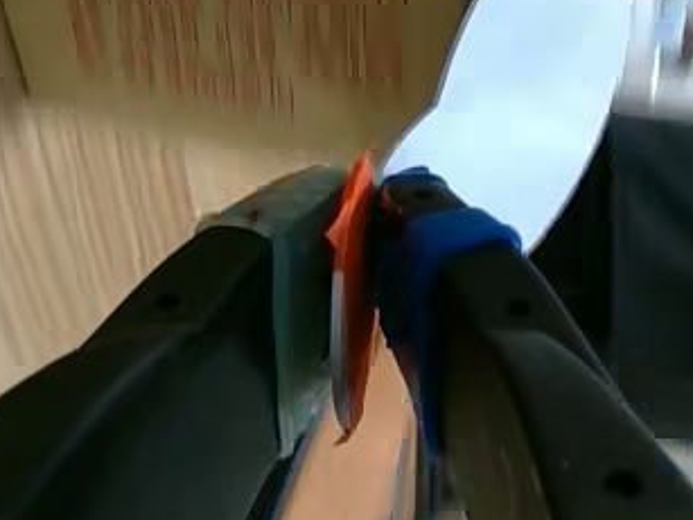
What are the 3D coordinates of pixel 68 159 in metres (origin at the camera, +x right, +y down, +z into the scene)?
(-0.066, -0.024, 0.219)

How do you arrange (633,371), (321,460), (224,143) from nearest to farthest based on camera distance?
(224,143) < (321,460) < (633,371)

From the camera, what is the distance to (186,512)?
0.083 meters

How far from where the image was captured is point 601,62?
0.167 meters

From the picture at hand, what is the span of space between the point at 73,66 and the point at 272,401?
0.360ft

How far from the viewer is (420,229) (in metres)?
0.096

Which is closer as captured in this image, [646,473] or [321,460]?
[646,473]

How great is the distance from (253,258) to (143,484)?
27mm

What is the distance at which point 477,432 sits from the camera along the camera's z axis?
84 mm

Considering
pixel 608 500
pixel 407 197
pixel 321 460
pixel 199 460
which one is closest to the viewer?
pixel 608 500

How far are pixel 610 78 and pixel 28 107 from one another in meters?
0.125

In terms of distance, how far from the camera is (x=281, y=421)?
0.104 meters

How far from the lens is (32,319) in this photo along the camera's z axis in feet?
0.725

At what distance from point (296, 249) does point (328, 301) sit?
0.012m

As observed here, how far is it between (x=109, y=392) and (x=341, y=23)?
94 millimetres

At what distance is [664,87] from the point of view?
2.684m

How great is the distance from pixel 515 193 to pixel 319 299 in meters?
0.074

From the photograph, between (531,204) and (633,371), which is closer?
(531,204)

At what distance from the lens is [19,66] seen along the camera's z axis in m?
0.192

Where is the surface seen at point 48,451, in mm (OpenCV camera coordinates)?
(-21, 14, 68)

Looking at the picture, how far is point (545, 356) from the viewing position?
0.253 ft

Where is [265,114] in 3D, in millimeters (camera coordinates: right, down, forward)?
(-15, -28, 172)
